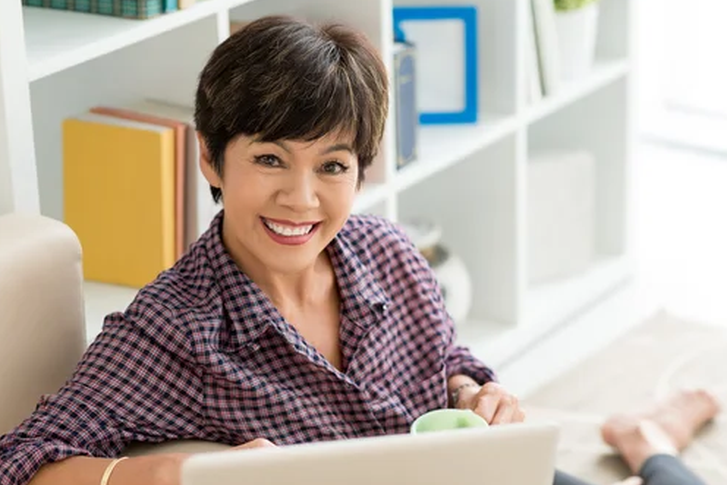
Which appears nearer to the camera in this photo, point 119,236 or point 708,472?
point 119,236

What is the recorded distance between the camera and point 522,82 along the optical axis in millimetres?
4895

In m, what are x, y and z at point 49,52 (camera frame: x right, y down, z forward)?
(-0.44, -0.26, 3.19)

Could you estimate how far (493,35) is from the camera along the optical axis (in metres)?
4.84

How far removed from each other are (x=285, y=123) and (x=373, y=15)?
4.83 feet

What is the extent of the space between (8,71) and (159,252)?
2.48 feet

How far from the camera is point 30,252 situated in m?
2.86

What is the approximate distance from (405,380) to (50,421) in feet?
2.08

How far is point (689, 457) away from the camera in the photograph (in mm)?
4533

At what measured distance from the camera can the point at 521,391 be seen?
4.96m

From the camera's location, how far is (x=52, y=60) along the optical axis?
3144 millimetres

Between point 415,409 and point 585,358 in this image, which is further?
point 585,358

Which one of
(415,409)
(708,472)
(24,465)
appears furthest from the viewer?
(708,472)

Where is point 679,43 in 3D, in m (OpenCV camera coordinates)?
(1.01, -0.64, 7.36)

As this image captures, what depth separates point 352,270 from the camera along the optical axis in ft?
10.2

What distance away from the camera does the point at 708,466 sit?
448cm

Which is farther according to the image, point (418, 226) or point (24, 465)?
point (418, 226)

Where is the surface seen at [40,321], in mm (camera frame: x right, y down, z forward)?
(-409, 100, 2908)

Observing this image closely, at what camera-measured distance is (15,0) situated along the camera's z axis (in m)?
3.02

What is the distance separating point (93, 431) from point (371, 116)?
523 mm

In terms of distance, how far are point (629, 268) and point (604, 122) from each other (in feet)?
1.32

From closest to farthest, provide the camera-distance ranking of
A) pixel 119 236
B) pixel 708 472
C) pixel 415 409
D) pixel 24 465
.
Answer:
1. pixel 24 465
2. pixel 415 409
3. pixel 119 236
4. pixel 708 472

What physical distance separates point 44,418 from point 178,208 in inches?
43.5
